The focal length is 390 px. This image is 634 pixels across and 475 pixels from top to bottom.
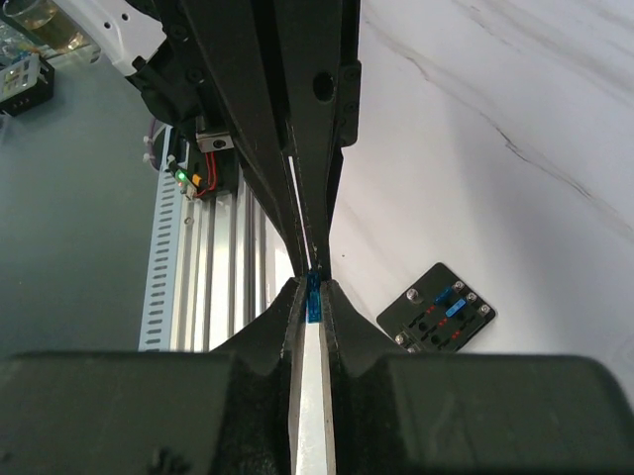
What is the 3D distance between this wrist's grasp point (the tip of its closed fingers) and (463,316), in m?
0.232

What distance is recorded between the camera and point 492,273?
0.361m

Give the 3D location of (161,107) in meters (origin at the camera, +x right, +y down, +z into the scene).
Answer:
(-0.174, -0.146, 0.426)

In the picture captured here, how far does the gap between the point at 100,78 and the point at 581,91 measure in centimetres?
75.7

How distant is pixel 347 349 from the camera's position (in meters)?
0.079

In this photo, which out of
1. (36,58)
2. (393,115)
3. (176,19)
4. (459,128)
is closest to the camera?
(176,19)

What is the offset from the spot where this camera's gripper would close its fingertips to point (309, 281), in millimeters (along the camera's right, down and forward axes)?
(2, -2, 4)

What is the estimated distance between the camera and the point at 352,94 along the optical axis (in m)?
0.170

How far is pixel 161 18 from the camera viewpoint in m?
0.136

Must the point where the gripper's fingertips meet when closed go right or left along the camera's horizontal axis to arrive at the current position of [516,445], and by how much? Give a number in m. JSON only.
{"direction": "right", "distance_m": 0.021}

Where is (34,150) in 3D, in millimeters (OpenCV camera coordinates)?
(-504, -157, 678)

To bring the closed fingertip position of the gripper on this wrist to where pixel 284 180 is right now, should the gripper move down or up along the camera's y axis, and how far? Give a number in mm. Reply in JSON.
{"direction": "up", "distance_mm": 41}

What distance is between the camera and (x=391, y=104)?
475mm

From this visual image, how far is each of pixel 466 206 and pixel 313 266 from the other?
0.938 ft

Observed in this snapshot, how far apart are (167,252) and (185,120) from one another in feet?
0.537

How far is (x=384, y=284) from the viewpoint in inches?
15.29

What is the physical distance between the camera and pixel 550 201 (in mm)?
372

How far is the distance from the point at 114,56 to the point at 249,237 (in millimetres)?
228

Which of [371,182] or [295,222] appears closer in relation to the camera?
[295,222]

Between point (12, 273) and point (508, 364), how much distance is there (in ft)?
2.323

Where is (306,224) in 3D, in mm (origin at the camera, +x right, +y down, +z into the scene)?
(-5, -6, 153)

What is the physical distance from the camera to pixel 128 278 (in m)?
0.491

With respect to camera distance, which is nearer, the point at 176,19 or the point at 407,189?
the point at 176,19

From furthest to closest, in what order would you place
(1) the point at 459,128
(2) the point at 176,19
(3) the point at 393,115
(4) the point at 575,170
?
1. (3) the point at 393,115
2. (1) the point at 459,128
3. (4) the point at 575,170
4. (2) the point at 176,19

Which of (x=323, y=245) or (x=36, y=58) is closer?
(x=323, y=245)

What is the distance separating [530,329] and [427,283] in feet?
0.311

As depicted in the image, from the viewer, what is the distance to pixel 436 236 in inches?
15.44
